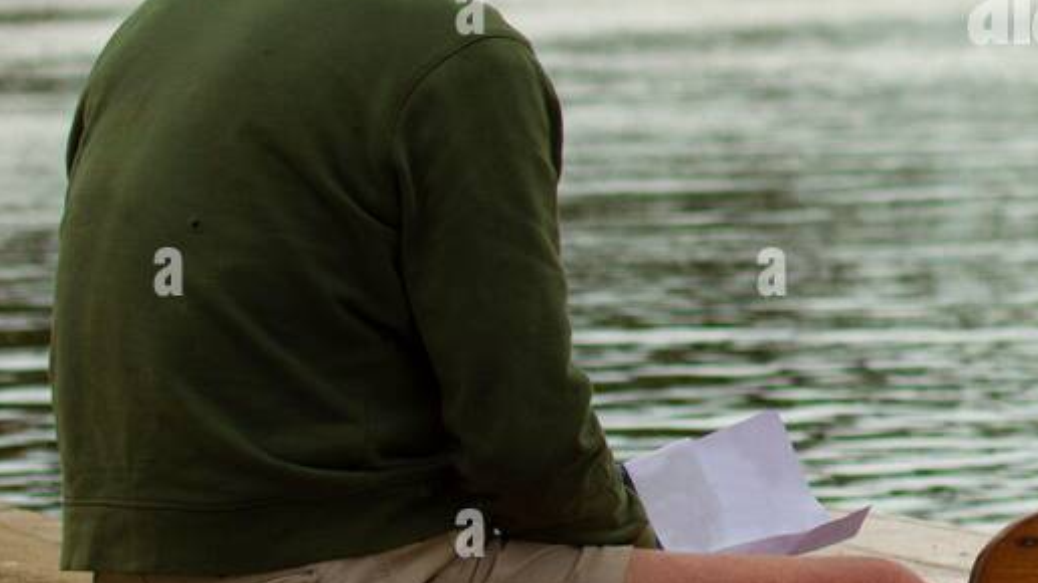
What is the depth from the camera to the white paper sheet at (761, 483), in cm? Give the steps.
Edge pixels: (642, 508), (868, 508)
True size across the view ≈ 33.9 cm
Size in pixels = 868 - 642 = 226 px
Focal length ≈ 4290 px
Depth = focal length × true size / size in pixels = 4290 × 33.9 / 226 = 643.5 cm
